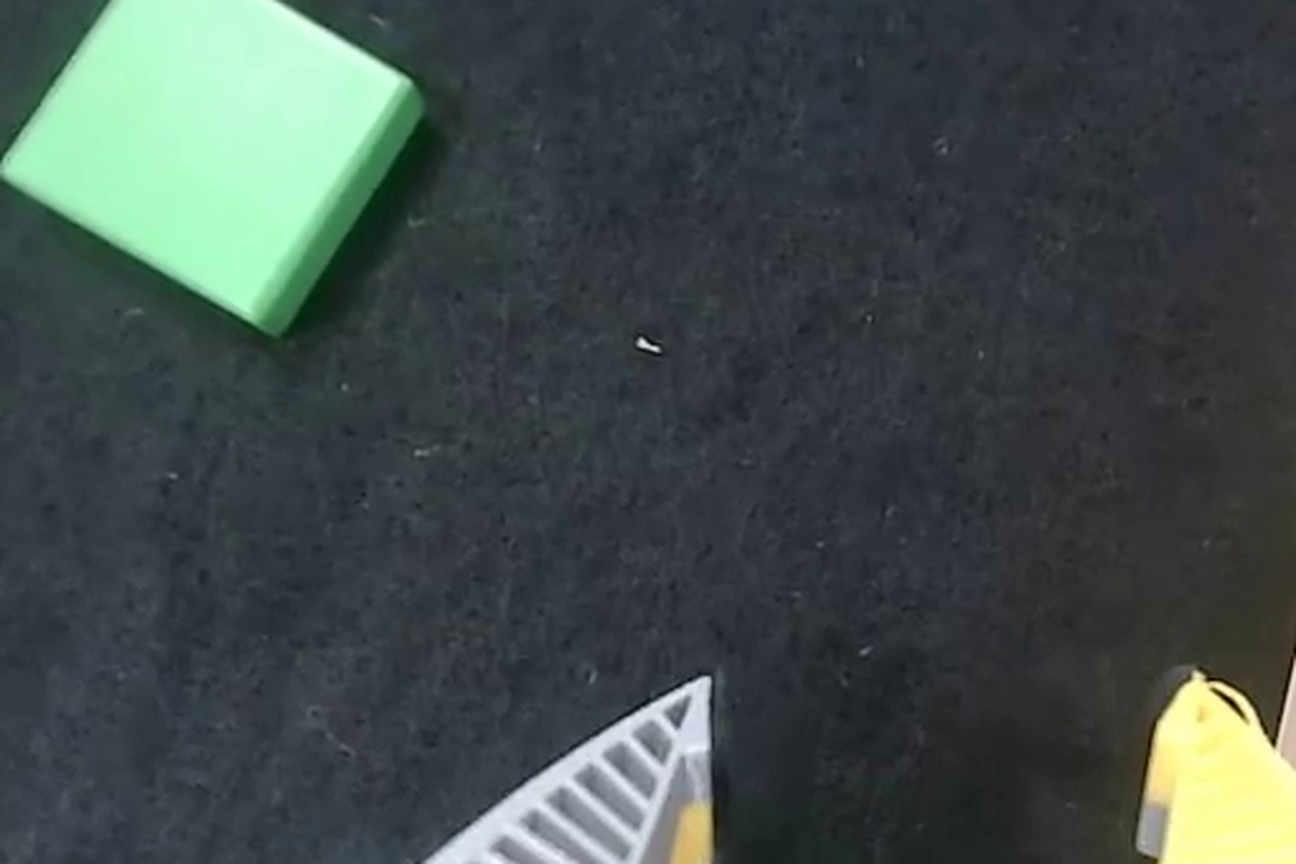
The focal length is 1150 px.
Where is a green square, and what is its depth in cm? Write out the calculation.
Location: (219, 135)
Opposite edges: (75, 52), (358, 218)
Size in the image = sqrt((358 - 75)^2 + (218 - 52)^2) = 328 px
Real size ≈ 3.8 cm
Depth = focal length * real size / size in the image = 1150 * 3.8 / 328 = 13.3 cm
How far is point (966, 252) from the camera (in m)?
0.156
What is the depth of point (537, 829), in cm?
10.4
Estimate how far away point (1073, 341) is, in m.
0.156
